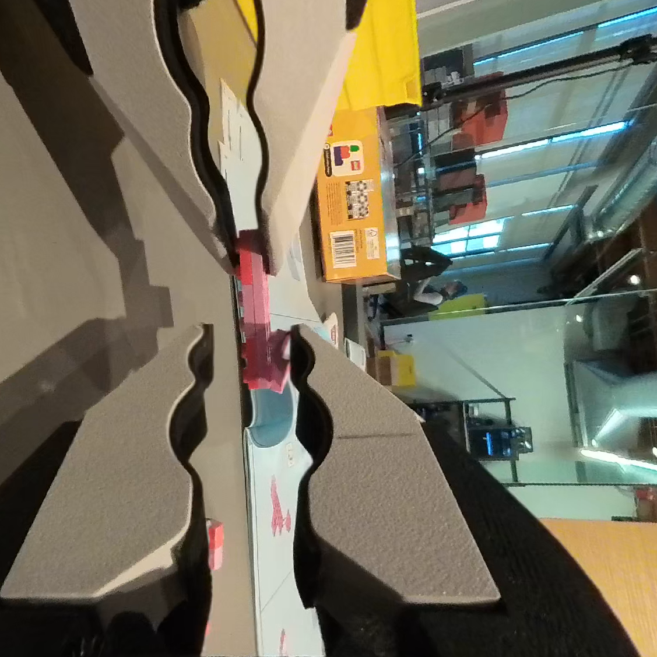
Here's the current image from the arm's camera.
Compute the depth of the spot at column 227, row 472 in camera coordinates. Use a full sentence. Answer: The camera sees the spot at column 227, row 472 at a depth of 22.2 cm.
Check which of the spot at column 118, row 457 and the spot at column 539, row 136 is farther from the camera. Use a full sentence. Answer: Comparing how far the spot at column 118, row 457 and the spot at column 539, row 136 are from the camera, the farther is the spot at column 539, row 136.
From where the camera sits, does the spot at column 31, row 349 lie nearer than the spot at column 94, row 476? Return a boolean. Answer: false
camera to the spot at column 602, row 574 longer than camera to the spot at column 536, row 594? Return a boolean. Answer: true
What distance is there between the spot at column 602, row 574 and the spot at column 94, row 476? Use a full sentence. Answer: Going straight from the spot at column 602, row 574 to the spot at column 94, row 476 covers 57.6 cm.
